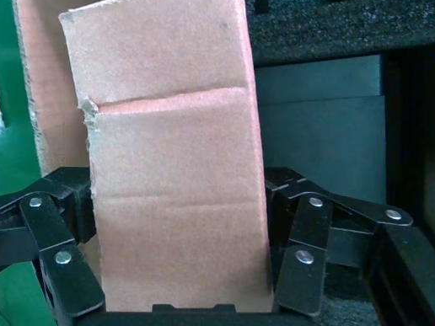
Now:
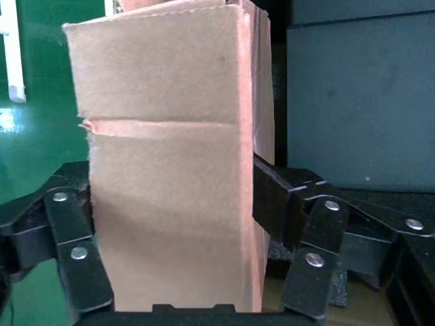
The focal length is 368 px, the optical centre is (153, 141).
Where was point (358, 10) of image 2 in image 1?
[281, 95]
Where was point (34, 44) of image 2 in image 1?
[7, 68]
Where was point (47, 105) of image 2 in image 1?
[25, 129]
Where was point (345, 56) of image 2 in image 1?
[274, 131]
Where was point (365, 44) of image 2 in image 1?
[290, 122]
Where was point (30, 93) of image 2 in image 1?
[8, 117]
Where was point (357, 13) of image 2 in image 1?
[281, 97]
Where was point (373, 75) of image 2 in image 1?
[299, 148]
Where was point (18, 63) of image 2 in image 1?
out of view
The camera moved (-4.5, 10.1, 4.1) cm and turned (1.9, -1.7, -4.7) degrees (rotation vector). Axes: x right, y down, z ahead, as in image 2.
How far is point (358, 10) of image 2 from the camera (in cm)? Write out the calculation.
Match in image 1: (281, 95)
Lens distortion: small
Without the rotation = (281, 95) rotated by (-1.9, 1.7, 4.7) degrees = (296, 118)
Shift in y = 118 - 10 = 108 px
Pixels from centre = 118 - 141 = -23 px
Depth = (focal length * move down - pixels from centre * move ahead) / shift = (368 * 10.1 - (-23) * 4.1) / 108 = (3716.8 - (-94.3)) / 108 = 3811.1 / 108 = 35.3 cm
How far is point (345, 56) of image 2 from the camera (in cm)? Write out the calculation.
Match in image 1: (274, 131)
Lens distortion: small
Without the rotation = (274, 131) rotated by (-1.9, 1.7, 4.7) degrees = (286, 154)
Shift in y = 154 - 56 = 98 px
Pixels from centre = 154 - 141 = 13 px
Depth = (focal length * move down - pixels from centre * move ahead) / shift = (368 * 10.1 - 13 * 4.1) / 98 = (3716.8 - 53.3) / 98 = 3663.5 / 98 = 37.4 cm
